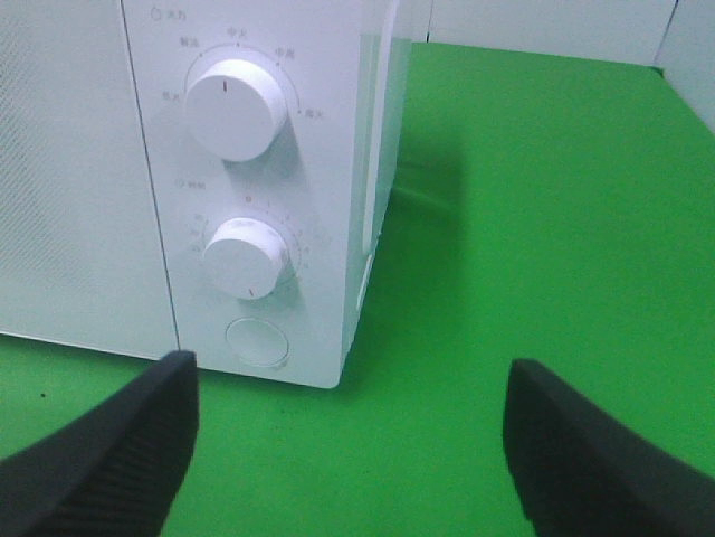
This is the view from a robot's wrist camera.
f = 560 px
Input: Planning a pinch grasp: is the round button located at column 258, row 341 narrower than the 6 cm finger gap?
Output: yes
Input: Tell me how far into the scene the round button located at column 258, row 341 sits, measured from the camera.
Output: about 30.0 cm
